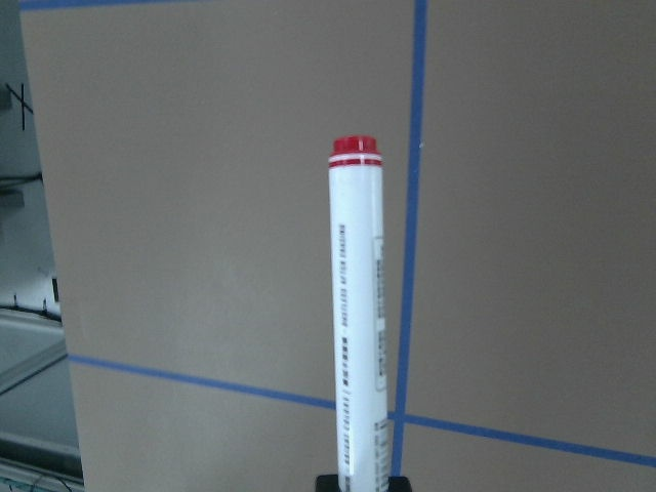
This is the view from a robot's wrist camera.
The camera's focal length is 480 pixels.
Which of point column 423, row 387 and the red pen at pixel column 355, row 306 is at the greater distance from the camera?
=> Point column 423, row 387 is more distant.
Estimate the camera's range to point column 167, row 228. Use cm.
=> Roughly 49.1 centimeters.
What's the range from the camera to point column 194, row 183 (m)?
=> Point column 194, row 183 sits about 0.471 meters away.
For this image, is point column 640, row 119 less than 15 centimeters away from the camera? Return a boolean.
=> false
